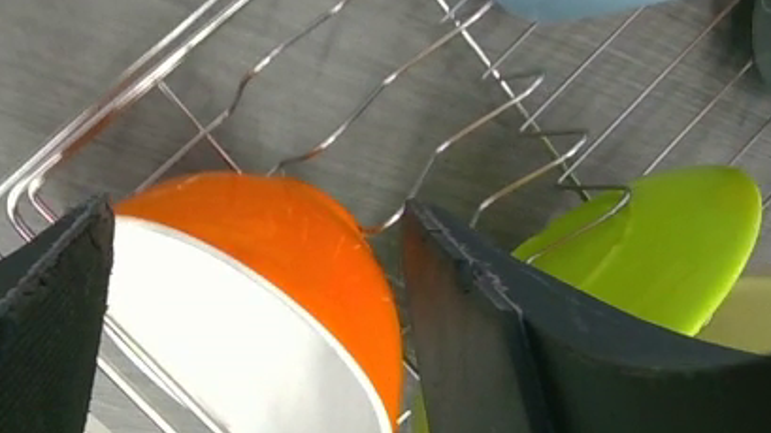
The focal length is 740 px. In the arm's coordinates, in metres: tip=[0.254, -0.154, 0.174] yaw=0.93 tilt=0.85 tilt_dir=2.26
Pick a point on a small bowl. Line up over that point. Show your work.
Small bowl: at (268, 255)
Where the gripper would land: (204, 178)
Gap right in the image: about 0.011 m
Gap up in the image: about -0.017 m
Image right, in the arm's axes = (cos(yaw), sin(yaw)) = (cos(0.93), sin(0.93)) = (0.598, 0.802)
Image up, in the arm's axes = (-sin(yaw), cos(yaw)) = (-0.802, 0.598)
Move = gap right * image right + gap up * image up = 0.011 * (0.598, 0.802) + (-0.017) * (-0.802, 0.598) = (0.020, -0.001) m
Goal = tip + move = (0.254, -0.154) + (0.020, -0.001) = (0.274, -0.155) m
Length of the move = sqrt(0.020^2 + (-0.001)^2) = 0.02002 m
Lined up before the move (within 0.02 m)? 0.02002 >= 0.02, so no
